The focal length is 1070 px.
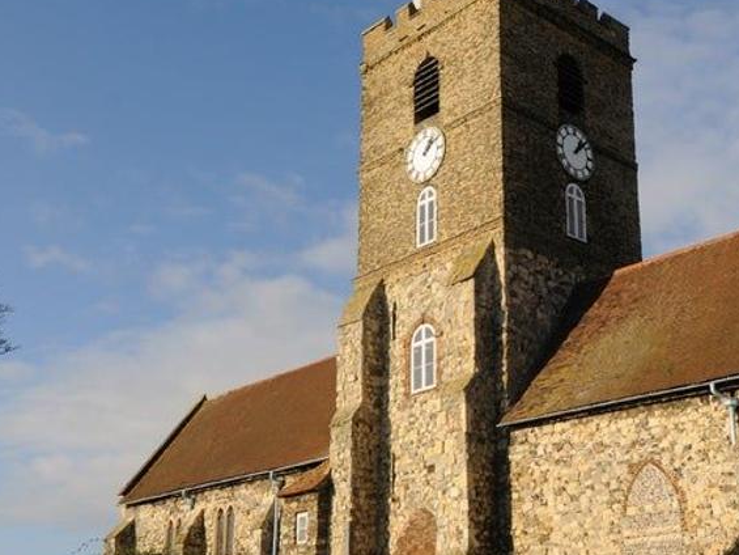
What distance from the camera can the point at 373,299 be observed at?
27.7 meters

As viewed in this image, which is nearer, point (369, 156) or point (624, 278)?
point (624, 278)

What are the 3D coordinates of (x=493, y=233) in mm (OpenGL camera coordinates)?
(3009, 1062, -25765)

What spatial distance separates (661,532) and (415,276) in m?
10.2

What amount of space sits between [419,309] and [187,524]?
11552 millimetres

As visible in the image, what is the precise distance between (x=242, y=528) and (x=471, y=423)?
402 inches

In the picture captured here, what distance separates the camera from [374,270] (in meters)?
28.7

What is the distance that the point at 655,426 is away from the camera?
19.8 m

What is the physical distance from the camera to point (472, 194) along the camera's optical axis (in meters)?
26.8

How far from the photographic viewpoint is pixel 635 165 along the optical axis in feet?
98.3

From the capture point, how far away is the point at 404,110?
98.5 ft

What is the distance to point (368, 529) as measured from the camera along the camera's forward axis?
25.0m

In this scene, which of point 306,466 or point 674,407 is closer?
point 674,407

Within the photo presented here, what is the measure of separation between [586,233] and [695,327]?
7144 millimetres

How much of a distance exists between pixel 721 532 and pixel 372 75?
18124 mm

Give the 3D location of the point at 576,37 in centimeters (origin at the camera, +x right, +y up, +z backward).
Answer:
(578, 670, -2980)

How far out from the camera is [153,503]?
116 ft

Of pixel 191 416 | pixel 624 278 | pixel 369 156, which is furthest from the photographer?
pixel 191 416

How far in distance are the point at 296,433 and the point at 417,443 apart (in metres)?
6.80

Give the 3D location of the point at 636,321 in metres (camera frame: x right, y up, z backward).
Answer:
(5.92, -0.96, -23.29)

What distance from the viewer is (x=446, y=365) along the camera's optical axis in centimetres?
2489

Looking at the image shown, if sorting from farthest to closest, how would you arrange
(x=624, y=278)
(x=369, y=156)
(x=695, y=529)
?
(x=369, y=156)
(x=624, y=278)
(x=695, y=529)

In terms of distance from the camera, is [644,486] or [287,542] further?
[287,542]
